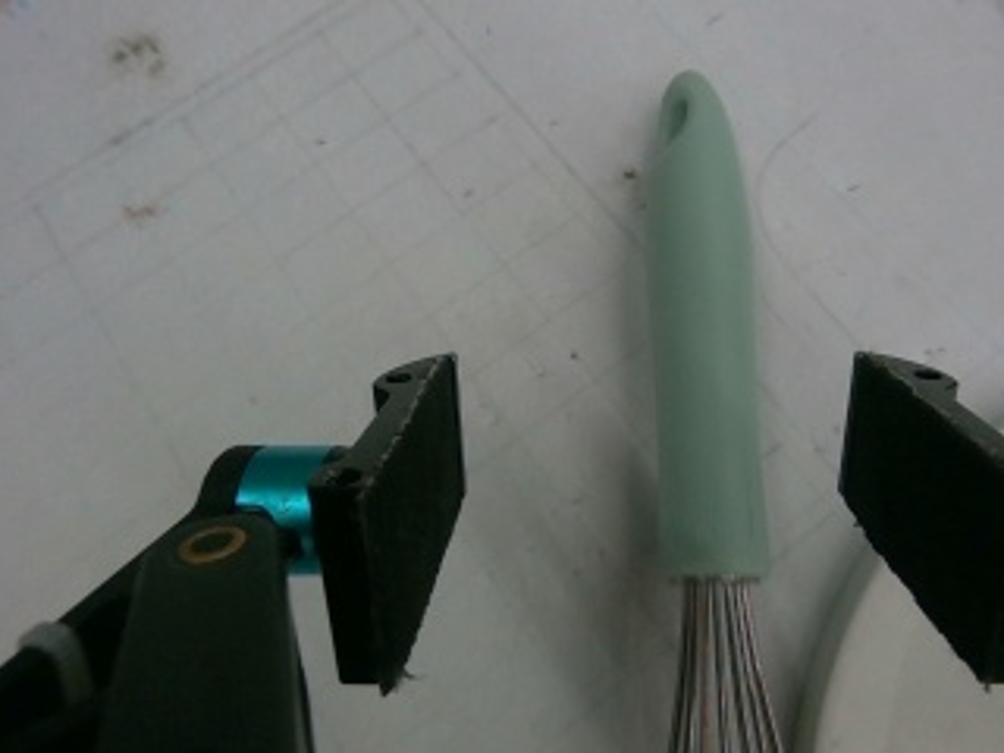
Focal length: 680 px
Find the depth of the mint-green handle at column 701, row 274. around 15.3 cm
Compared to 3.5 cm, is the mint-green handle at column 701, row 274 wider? no
